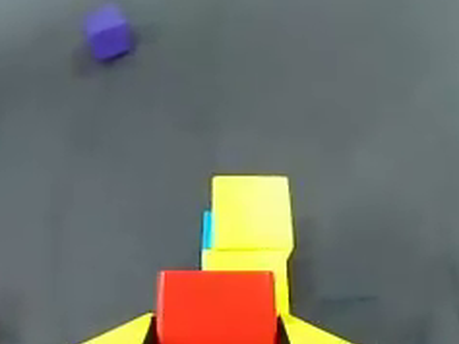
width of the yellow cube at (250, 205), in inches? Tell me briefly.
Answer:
Roughly 1 inch.
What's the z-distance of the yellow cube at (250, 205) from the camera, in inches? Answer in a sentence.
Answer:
I'd say 6 inches.
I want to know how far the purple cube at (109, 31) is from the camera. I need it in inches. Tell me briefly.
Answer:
Looks like 12 inches.
